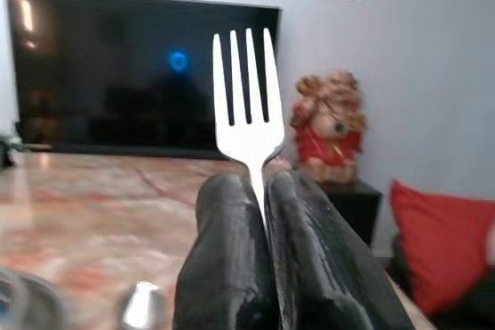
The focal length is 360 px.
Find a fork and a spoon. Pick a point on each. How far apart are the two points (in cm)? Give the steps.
Fork: pixel (252, 142), depth: about 11.4 cm
Spoon: pixel (139, 313), depth: about 28.9 cm
Offset in the image plane: about 13.2 cm
Depth offset = 28.9 - 11.4 = 17.5 cm
Distance = sqrt(offset in the image plane^2 + depth offset^2) = sqrt(13.2^2 + 17.5^2) = 21.9 cm
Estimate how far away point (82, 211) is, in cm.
54.5
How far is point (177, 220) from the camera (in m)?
0.531
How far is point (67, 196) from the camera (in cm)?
61.1
